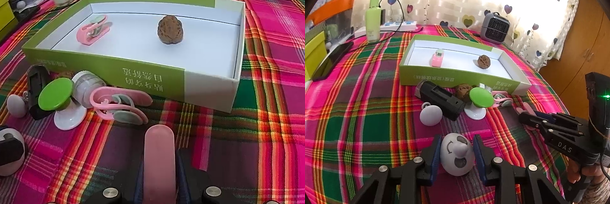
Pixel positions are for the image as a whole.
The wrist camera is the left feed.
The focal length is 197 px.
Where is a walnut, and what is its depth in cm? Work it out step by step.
Position in the image: (170, 30)
Edge pixels: (157, 30), (183, 30)
Size in the image = 183 − 157 = 26 px
True size ≈ 2.7 cm
Depth = focal length × true size ÷ size in the image = 197 × 2.7 ÷ 26 = 20.5 cm
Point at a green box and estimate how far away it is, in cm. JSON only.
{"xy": [205, 86], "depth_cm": 13.5}
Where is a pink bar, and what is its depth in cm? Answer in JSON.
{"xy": [159, 164], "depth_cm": 11.1}
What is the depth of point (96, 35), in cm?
23.2
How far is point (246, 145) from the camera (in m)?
0.128
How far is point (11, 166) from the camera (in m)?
0.124
